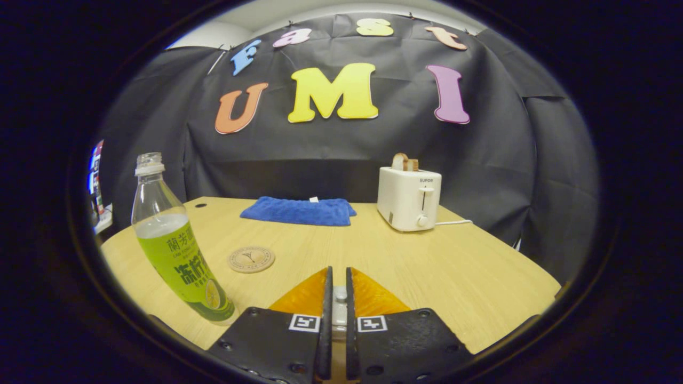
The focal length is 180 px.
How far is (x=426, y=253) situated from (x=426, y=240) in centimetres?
6.3

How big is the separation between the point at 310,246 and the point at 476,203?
0.721 meters

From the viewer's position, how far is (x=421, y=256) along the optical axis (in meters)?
0.304

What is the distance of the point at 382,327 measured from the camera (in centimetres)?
6.3

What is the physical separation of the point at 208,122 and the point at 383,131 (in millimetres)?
1068

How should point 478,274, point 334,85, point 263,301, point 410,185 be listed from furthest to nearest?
1. point 334,85
2. point 410,185
3. point 478,274
4. point 263,301

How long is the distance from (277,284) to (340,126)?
64.9 cm

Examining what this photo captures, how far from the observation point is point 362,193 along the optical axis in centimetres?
69.7

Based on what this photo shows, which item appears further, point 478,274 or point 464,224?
point 464,224

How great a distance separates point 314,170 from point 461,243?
0.600 m

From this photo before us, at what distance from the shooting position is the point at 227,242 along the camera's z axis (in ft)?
1.081

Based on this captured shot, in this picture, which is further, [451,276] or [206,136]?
[206,136]

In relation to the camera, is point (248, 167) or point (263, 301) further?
point (248, 167)

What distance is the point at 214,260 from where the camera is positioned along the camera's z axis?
253 mm

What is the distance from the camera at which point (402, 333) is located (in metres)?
0.056

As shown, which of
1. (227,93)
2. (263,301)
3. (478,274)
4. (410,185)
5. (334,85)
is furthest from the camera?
(227,93)

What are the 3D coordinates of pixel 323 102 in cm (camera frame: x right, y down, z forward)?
(-6.7, -51.2, 61.2)

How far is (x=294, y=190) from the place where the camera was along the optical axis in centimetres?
74.9

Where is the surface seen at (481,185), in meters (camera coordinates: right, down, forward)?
(0.620, -0.117, 0.573)

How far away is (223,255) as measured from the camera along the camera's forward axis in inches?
10.86

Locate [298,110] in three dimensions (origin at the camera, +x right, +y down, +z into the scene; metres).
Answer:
(-0.178, -0.492, 0.644)

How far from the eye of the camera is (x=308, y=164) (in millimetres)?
696

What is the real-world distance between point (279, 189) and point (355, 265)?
0.602 meters
